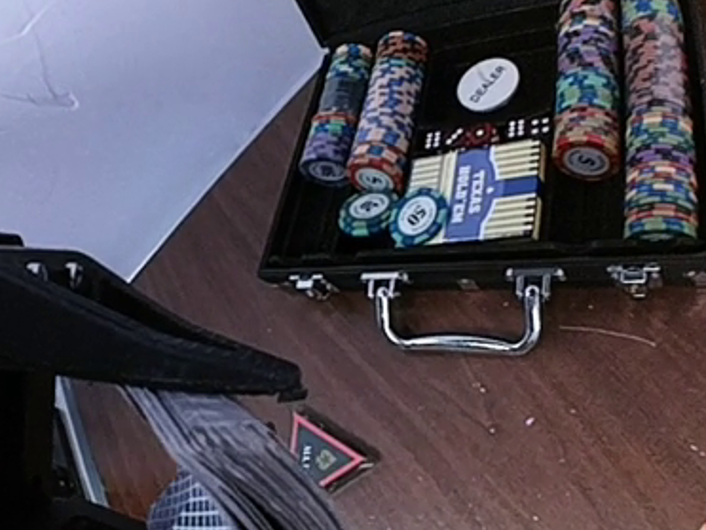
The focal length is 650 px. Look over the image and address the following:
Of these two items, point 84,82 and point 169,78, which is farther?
point 169,78

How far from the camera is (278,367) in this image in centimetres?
13.6

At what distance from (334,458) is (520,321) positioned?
0.447ft

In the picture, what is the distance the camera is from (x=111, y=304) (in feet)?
0.51

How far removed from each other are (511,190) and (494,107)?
8.8cm

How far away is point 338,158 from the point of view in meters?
0.44

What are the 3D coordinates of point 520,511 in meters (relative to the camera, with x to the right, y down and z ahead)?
(0.087, 0.125, 0.306)

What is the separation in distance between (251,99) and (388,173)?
270mm

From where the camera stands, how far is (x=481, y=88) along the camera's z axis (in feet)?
1.43

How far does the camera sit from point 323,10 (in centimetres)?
49.4

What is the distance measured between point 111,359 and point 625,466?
26.0 centimetres

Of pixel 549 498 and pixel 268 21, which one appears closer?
pixel 549 498

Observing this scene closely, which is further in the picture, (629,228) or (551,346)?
(551,346)

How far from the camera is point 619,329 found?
322mm

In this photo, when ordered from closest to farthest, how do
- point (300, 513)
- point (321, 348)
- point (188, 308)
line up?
point (300, 513) < point (321, 348) < point (188, 308)

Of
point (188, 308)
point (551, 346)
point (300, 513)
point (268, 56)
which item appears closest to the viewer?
point (300, 513)

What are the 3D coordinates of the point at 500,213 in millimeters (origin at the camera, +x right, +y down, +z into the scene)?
(83, -29, 359)

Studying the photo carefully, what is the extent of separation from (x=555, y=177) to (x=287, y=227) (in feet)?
0.63

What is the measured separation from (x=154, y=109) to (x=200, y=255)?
0.517 ft

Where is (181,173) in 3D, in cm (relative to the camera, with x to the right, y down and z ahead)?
(-17.3, -9.3, 63.3)

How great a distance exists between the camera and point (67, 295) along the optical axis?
121 millimetres

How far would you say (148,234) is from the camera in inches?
25.62

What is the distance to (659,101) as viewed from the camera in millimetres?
314
